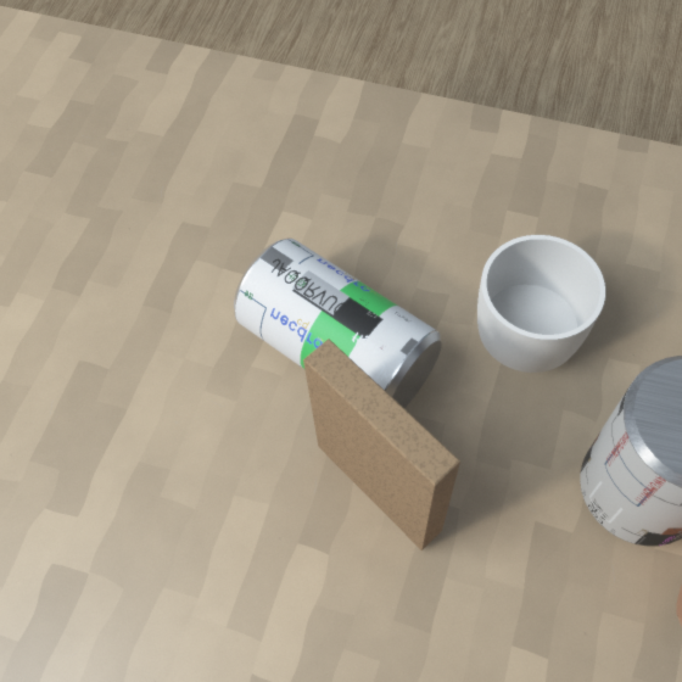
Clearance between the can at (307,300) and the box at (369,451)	0.01m
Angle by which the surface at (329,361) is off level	0 degrees
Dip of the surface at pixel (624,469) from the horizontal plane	90 degrees
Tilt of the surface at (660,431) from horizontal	0 degrees
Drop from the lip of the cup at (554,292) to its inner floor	0.05m
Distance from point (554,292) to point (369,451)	0.21m
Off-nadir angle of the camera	28 degrees
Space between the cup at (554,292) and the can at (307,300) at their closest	0.03m
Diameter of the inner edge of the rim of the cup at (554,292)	0.07m
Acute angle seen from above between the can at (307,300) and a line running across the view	38 degrees
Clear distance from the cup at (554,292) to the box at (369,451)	0.11m
